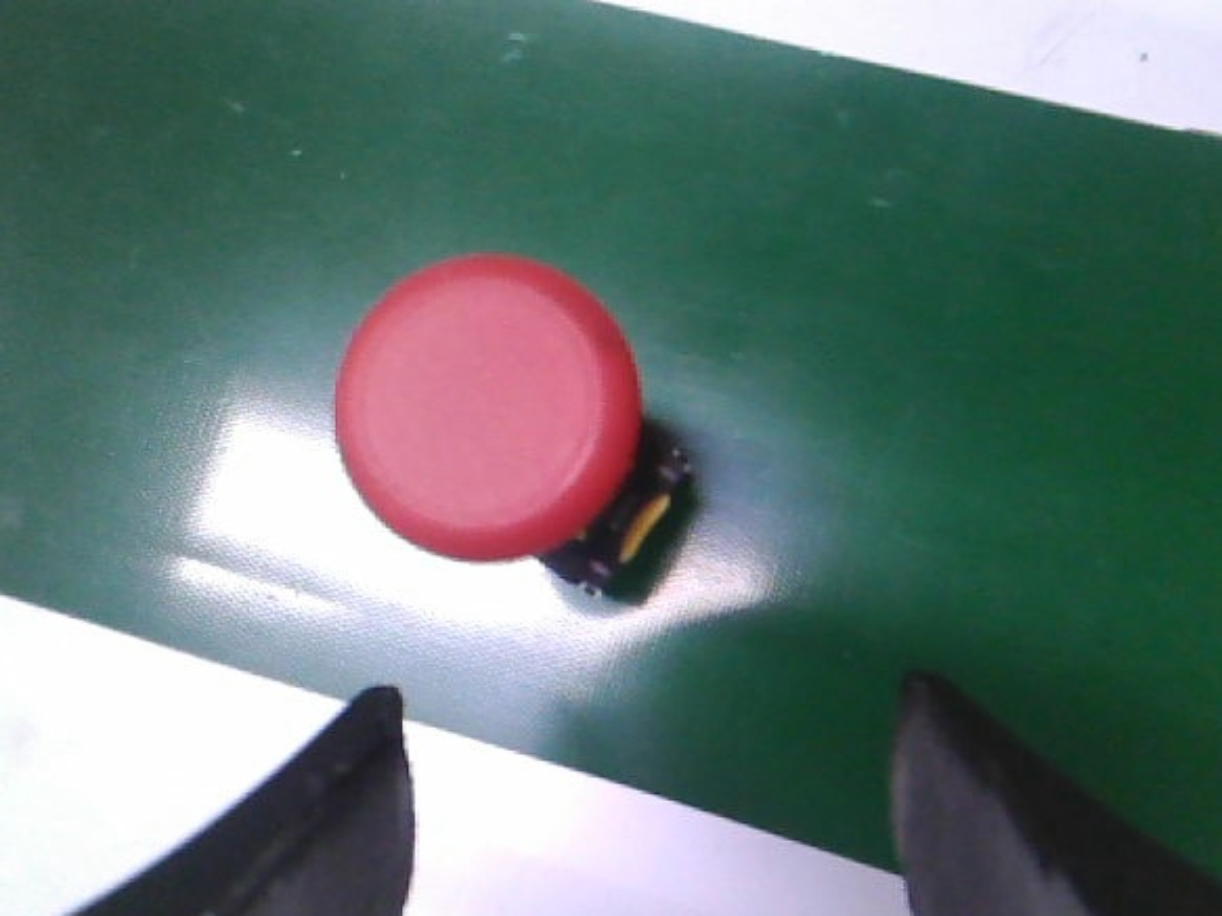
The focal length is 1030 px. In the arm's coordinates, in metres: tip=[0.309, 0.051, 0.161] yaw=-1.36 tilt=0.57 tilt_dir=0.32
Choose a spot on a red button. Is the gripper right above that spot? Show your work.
Red button: pixel (489, 386)
Going straight down, the gripper lands at: (702, 735)
Offset right in the picture ≈ -0.019 m
Offset up in the picture ≈ 0.043 m
Picture right, in the arm's axes = (cos(yaw), sin(yaw)) = (cos(-1.36), sin(-1.36)) = (0.209, -0.978)
Picture up, in the arm's axes = (-sin(yaw), cos(yaw)) = (0.978, 0.209)
Move = offset right × picture right + offset up × picture up = -0.019 × (0.209, -0.978) + 0.043 × (0.978, 0.209) = (0.038, 0.028) m
Target = tip + move = (0.309, 0.051) + (0.038, 0.028) = (0.347, 0.079) m
Length of the move = √(0.038² + 0.028²) = 0.047 m
Lined up (within 0.02 m)? 0.047 ≥ 0.02, so no
